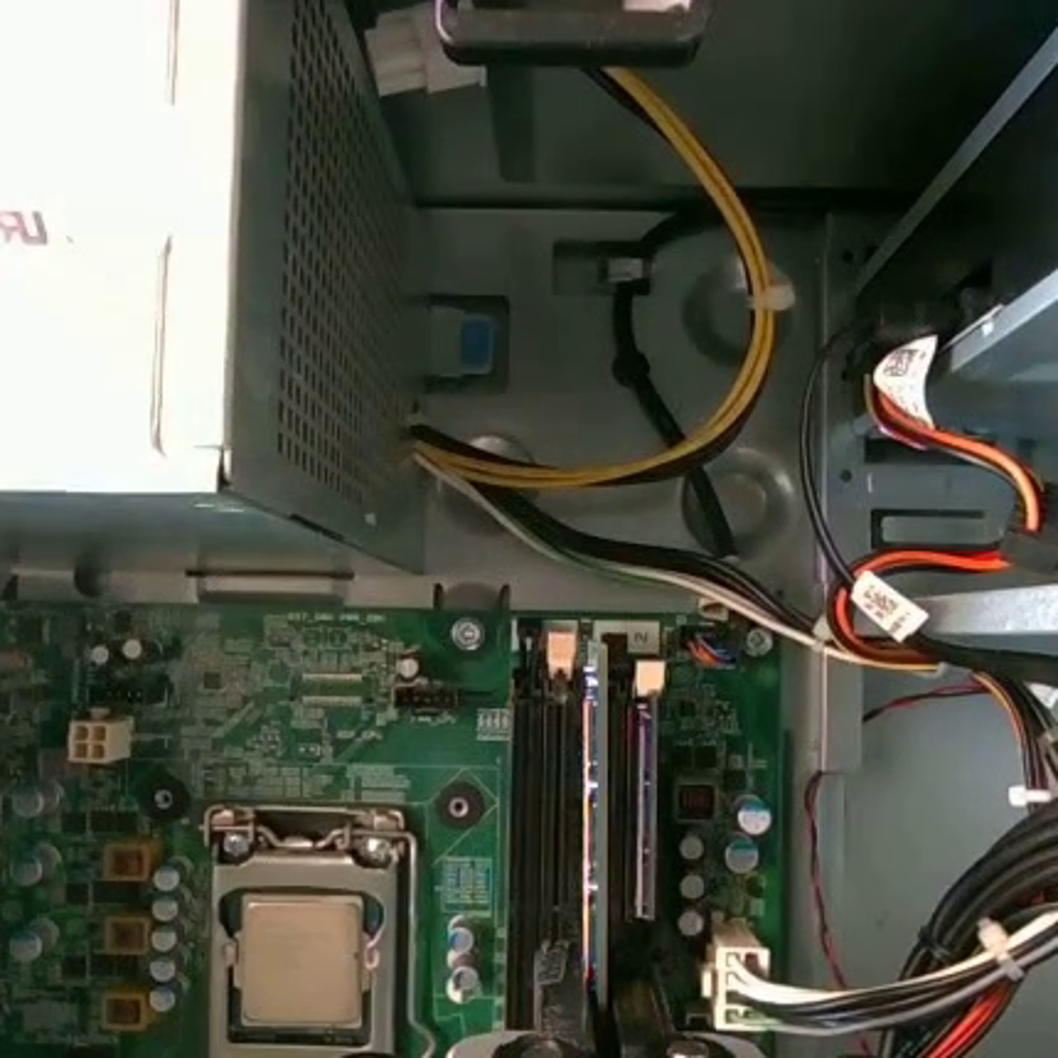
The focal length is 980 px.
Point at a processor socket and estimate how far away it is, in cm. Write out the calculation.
Pixel: (306, 963)
Edges: (212, 943), (408, 939)
Apparent size = sqrt((408 - 212)^2 + (943 - 939)^2) = 196 px
True size ≈ 4.8 cm
Distance = focal length * true size / apparent size = 980 * 4.8 / 196 = 24.0 cm
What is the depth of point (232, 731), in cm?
24.7
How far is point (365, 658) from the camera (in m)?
0.25
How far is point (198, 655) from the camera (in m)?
0.25
